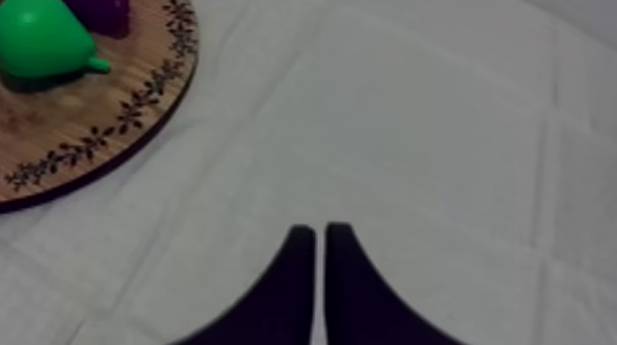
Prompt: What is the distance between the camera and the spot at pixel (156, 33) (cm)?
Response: 38.7 cm

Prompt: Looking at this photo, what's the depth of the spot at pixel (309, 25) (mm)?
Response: 441 mm

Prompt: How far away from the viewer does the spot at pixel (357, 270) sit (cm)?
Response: 9.4 cm

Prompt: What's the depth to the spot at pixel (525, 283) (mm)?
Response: 314 mm

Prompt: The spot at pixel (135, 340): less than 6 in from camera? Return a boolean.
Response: false

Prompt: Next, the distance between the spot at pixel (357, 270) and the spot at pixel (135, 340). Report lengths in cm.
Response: 19.8 cm

